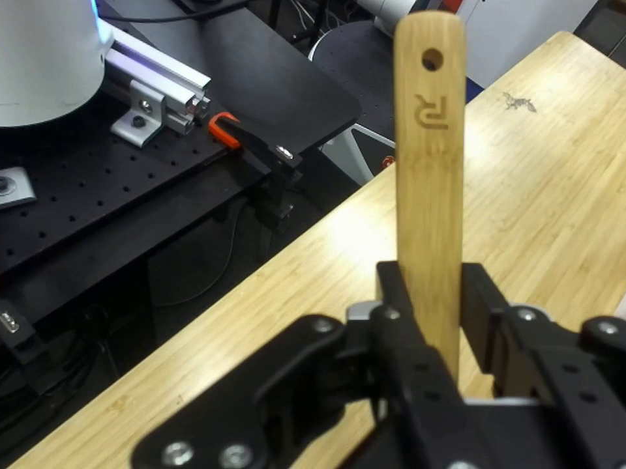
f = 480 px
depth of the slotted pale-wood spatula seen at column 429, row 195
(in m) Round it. 0.15 metres.
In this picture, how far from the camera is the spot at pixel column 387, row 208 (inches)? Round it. 15 inches.
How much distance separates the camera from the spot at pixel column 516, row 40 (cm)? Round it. 94 centimetres.
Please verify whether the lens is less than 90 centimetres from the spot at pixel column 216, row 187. Yes.
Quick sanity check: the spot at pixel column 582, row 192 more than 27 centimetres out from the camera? Yes.
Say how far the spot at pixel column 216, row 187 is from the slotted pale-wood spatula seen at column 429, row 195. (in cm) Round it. 34 centimetres.
